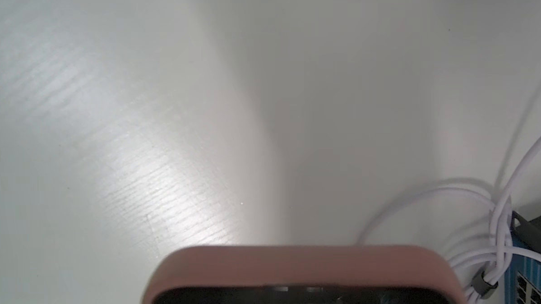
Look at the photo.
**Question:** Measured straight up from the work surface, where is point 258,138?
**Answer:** about 0.000 m

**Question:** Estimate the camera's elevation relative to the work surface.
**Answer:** about 0.148 m

